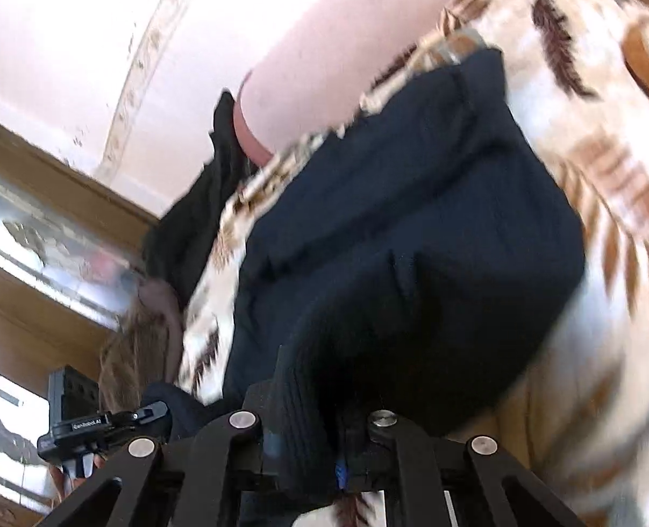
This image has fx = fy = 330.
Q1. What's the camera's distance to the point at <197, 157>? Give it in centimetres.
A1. Approx. 114.6 centimetres

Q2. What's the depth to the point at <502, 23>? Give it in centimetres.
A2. Approx. 33.4 centimetres

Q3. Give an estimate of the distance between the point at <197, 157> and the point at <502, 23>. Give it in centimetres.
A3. Approx. 110.7 centimetres

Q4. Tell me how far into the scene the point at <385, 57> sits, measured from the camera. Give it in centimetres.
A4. Approx. 50.7 centimetres

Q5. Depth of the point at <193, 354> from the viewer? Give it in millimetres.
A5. Approx. 585 millimetres

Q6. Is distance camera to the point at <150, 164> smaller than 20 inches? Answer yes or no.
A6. No

